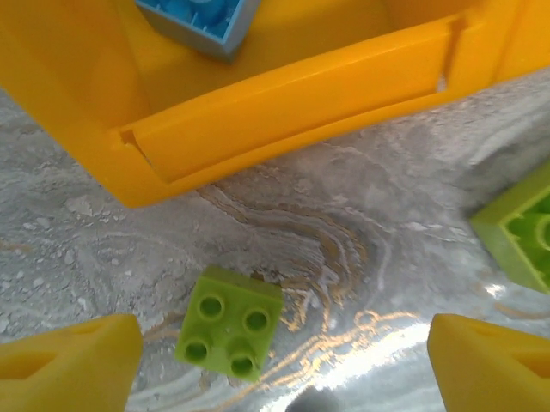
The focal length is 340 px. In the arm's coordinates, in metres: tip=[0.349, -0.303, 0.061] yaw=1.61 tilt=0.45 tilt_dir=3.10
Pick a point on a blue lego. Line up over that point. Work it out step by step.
Blue lego: pixel (212, 26)
Going straight down, the gripper lands at: (281, 306)
Offset right in the image ≈ -0.023 m
Offset up in the image ≈ 0.094 m
Image right, in the arm's axes = (cos(yaw), sin(yaw)) = (cos(1.61), sin(1.61)) = (-0.039, 0.999)
Image up, in the arm's axes = (-sin(yaw), cos(yaw)) = (-0.999, -0.039)
Move = offset right * image right + offset up * image up = -0.023 * (-0.039, 0.999) + 0.094 * (-0.999, -0.039) = (-0.093, -0.027) m
New position = tip + move = (0.349, -0.303) + (-0.093, -0.027) = (0.256, -0.330) m
Distance to move = sqrt((-0.093)^2 + (-0.027)^2) = 0.097 m
Lined up before moving (within 0.02 m)? 0.097 >= 0.02, so no
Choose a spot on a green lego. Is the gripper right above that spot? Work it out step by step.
Green lego: pixel (234, 311)
Going straight down, the gripper lands at: (281, 306)
Offset right in the image ≈ -0.017 m
Offset up in the image ≈ -0.001 m
Image right, in the arm's axes = (cos(yaw), sin(yaw)) = (cos(1.61), sin(1.61)) = (-0.039, 0.999)
Image up, in the arm's axes = (-sin(yaw), cos(yaw)) = (-0.999, -0.039)
Move = offset right * image right + offset up * image up = -0.017 * (-0.039, 0.999) + (-0.001) * (-0.999, -0.039) = (0.002, -0.017) m
New position = tip + move = (0.349, -0.303) + (0.002, -0.017) = (0.351, -0.320) m
Distance to move = sqrt(0.002^2 + (-0.017)^2) = 0.017 m
Lined up (within 0.02 m)? 0.017 < 0.02, so yes
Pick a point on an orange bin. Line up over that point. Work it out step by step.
Orange bin: pixel (161, 119)
Going straight down, the gripper lands at: (281, 306)
Offset right in the image ≈ -0.033 m
Offset up in the image ≈ 0.058 m
Image right, in the arm's axes = (cos(yaw), sin(yaw)) = (cos(1.61), sin(1.61)) = (-0.039, 0.999)
Image up, in the arm's axes = (-sin(yaw), cos(yaw)) = (-0.999, -0.039)
Move = offset right * image right + offset up * image up = -0.033 * (-0.039, 0.999) + 0.058 * (-0.999, -0.039) = (-0.057, -0.035) m
New position = tip + move = (0.349, -0.303) + (-0.057, -0.035) = (0.292, -0.338) m
Distance to move = sqrt((-0.057)^2 + (-0.035)^2) = 0.067 m
Lined up before moving (within 0.02 m)? 0.067 >= 0.02, so no
